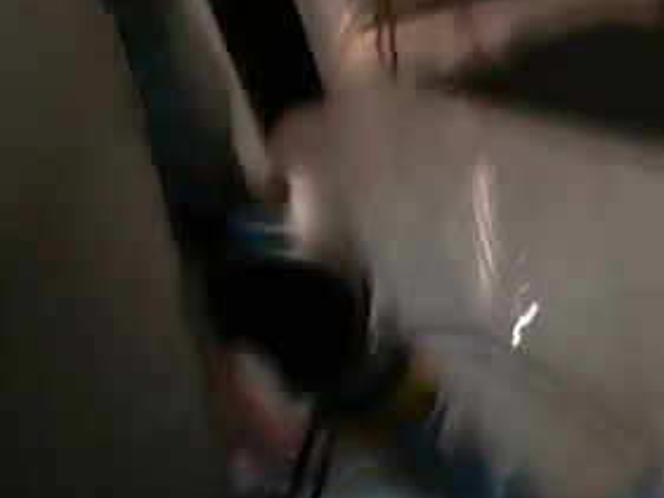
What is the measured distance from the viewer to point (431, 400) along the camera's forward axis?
495 millimetres

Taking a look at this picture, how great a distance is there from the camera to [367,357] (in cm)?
45.6

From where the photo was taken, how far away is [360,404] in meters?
0.47

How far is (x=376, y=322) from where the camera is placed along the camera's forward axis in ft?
1.52
